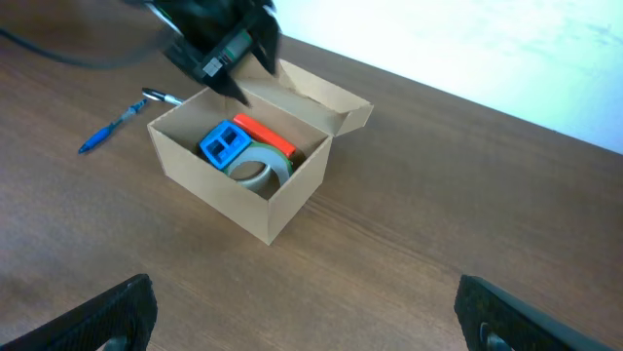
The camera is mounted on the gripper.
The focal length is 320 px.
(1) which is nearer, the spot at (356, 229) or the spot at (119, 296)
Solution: the spot at (119, 296)
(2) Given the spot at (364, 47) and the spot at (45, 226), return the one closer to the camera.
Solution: the spot at (45, 226)
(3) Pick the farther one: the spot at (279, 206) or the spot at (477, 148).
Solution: the spot at (477, 148)
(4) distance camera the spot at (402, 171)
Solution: 52.5 centimetres
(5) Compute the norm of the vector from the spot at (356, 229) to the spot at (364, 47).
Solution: 44.2 centimetres
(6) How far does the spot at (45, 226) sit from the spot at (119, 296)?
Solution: 43.5 centimetres
